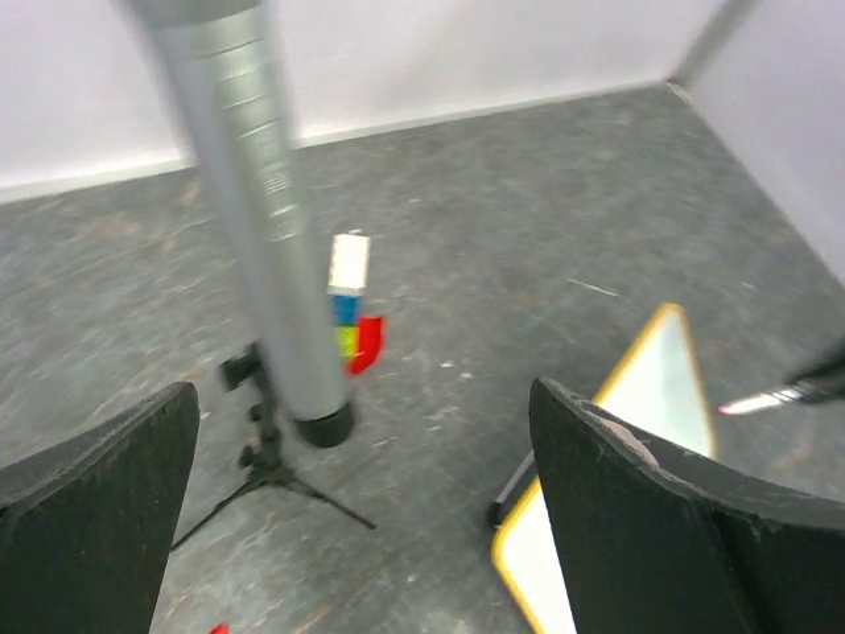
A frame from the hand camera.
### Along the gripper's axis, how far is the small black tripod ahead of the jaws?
Around 13.1cm.

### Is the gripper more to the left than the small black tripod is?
No.

